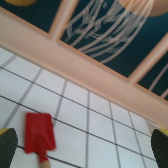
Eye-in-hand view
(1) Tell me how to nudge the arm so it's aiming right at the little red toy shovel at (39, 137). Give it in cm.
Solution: 9.4 cm left; 16.4 cm down
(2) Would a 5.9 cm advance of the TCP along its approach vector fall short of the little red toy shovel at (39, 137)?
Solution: Yes
